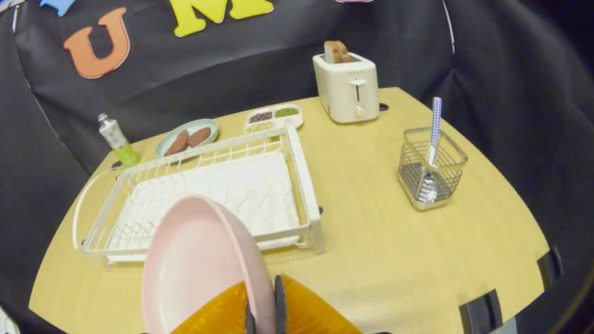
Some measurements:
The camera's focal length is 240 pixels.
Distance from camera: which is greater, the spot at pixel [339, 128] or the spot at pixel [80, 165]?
the spot at pixel [80, 165]
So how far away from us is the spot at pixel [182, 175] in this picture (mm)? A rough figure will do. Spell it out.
four hundred ninety-one millimetres
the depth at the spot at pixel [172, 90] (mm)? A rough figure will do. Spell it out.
seven hundred twenty-two millimetres
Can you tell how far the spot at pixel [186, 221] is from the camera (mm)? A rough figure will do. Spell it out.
two hundred nine millimetres
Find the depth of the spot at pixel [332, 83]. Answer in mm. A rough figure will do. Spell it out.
five hundred thirteen millimetres
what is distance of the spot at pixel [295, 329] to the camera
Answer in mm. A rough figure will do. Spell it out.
seventy-seven millimetres
